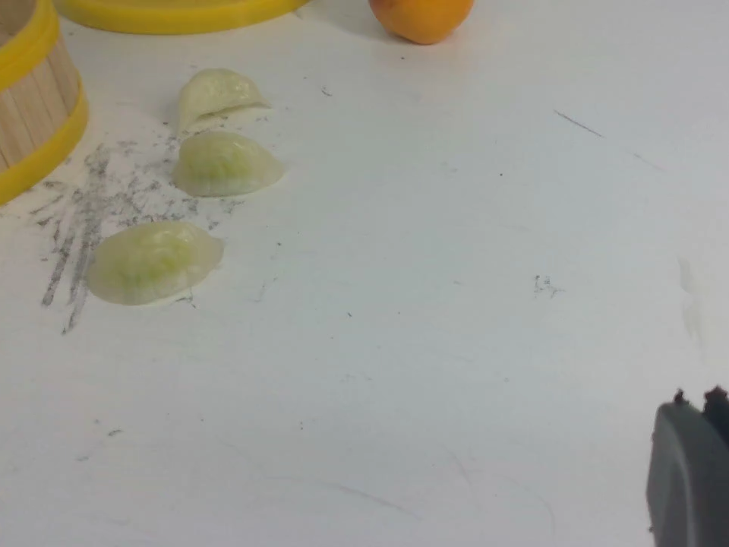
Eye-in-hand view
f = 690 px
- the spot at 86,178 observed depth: 39cm
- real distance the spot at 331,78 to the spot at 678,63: 24cm
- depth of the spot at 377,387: 27cm
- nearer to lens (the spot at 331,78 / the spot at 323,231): the spot at 323,231
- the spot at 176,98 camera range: 46cm
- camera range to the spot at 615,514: 23cm
